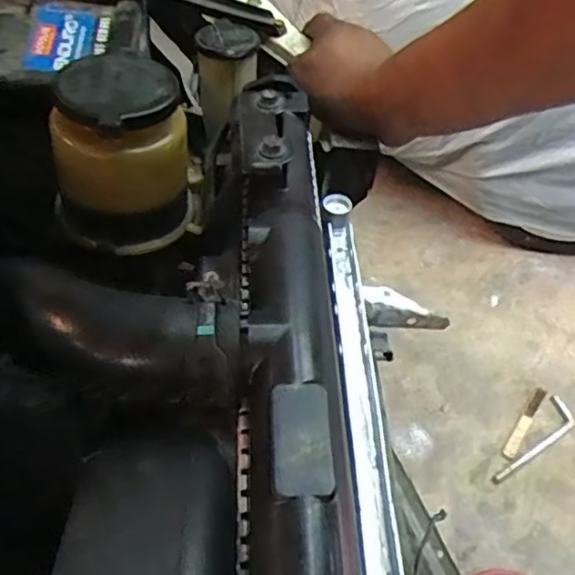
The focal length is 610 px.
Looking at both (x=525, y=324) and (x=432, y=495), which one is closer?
(x=432, y=495)

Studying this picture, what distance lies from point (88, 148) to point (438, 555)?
3.139 feet

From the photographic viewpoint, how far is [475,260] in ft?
5.099

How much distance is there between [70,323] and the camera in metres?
0.279

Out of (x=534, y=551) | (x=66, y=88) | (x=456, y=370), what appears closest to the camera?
(x=66, y=88)

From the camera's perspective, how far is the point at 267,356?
0.273 meters

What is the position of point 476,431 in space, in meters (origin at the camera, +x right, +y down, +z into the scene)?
(0.384, 0.293, 1.238)

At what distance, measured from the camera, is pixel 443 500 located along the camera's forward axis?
3.721 feet

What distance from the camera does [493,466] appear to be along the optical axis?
119.2 centimetres

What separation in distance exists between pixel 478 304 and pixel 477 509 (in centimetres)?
50.5

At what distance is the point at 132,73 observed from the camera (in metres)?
0.340

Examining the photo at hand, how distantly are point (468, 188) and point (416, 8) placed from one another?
40.8cm

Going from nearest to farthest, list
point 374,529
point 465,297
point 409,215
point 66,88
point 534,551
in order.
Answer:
point 374,529, point 66,88, point 534,551, point 465,297, point 409,215

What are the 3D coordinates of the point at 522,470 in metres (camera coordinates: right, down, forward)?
(0.460, 0.359, 1.190)

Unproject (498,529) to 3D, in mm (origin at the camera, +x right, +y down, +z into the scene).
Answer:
(383, 439, 1107)

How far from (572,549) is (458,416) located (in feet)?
1.004

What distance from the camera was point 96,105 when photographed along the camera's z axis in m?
0.320

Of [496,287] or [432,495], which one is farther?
[496,287]

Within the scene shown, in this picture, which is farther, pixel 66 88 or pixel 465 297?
pixel 465 297

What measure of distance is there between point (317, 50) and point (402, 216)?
3.981 ft

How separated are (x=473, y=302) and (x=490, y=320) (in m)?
0.063

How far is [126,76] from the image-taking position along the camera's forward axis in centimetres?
33.7

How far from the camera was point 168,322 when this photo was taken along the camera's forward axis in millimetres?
272
